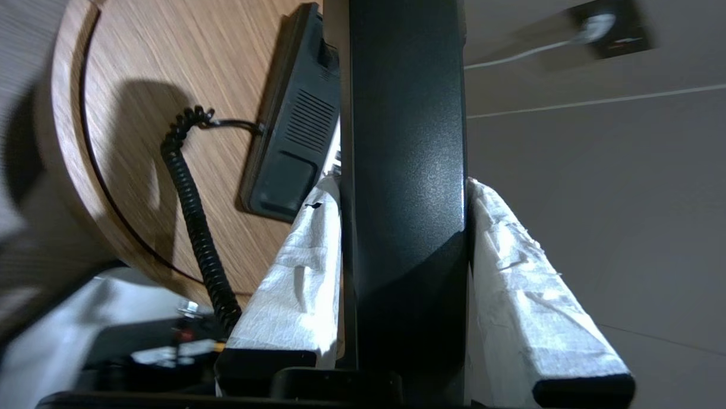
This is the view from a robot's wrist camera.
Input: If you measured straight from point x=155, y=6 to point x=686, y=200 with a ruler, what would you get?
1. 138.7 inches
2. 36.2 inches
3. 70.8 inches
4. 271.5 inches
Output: 2
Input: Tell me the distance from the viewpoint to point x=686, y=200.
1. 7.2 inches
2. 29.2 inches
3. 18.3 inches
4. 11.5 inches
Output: 2
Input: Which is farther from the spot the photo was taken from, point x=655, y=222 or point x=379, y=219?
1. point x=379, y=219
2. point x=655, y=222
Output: 2
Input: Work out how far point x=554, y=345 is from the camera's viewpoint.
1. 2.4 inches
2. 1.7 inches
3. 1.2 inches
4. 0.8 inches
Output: 1
